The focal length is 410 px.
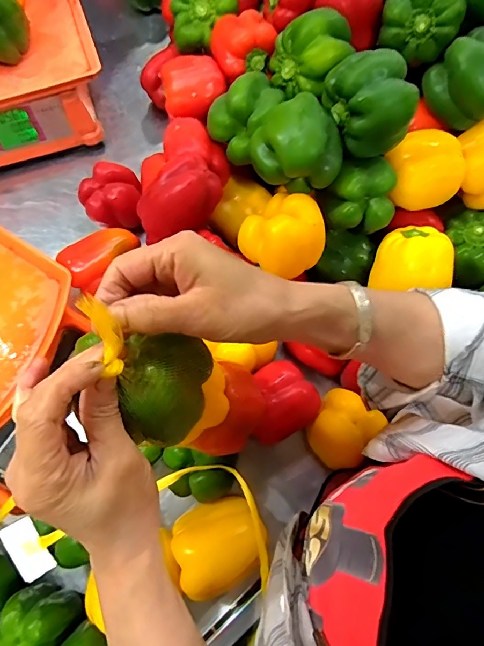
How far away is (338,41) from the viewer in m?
0.45

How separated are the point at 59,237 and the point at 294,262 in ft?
1.23

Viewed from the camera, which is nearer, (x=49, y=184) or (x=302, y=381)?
(x=302, y=381)

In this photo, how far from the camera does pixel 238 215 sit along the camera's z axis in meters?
0.55

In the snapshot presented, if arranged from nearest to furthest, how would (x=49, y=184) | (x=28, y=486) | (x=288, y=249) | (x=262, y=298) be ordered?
(x=28, y=486), (x=262, y=298), (x=288, y=249), (x=49, y=184)

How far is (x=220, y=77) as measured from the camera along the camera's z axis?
0.53 metres

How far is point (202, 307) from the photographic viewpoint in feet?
0.77

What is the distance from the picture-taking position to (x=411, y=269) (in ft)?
1.55

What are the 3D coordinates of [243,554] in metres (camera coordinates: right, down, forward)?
(0.002, 0.245, 0.437)

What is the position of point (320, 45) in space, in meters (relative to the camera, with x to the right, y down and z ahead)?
(0.086, -0.304, 0.455)

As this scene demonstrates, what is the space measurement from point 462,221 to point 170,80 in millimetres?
420

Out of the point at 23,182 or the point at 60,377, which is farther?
the point at 23,182

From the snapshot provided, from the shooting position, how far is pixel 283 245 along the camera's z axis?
454 mm

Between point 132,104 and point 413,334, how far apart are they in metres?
0.62

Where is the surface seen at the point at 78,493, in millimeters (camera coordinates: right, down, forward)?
(-86, 89, 217)

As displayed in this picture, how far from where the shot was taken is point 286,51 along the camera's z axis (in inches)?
18.92

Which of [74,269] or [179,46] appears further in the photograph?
[179,46]

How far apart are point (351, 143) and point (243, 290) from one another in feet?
0.93

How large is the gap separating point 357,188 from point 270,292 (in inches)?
10.41

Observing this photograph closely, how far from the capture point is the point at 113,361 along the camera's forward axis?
0.782ft

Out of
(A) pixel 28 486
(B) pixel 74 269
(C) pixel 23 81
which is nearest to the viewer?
(A) pixel 28 486

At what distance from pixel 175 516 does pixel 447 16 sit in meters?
0.66

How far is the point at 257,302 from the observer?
0.24 meters
